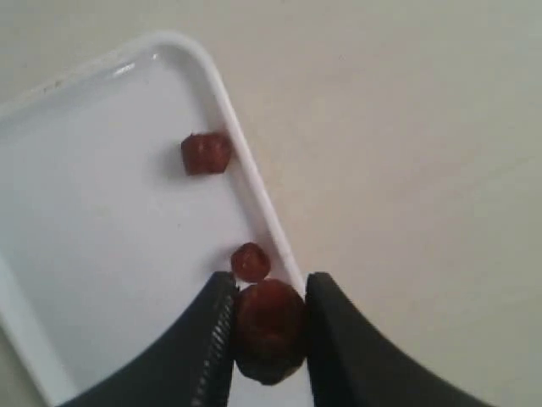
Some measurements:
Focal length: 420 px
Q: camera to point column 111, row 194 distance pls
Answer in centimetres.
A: Roughly 26 cm.
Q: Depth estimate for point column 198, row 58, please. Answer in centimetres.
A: Point column 198, row 58 sits about 23 cm away.
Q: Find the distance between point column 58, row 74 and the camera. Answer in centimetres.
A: That's 25 cm.
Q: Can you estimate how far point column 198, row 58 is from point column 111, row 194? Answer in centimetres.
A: I get 10 cm.
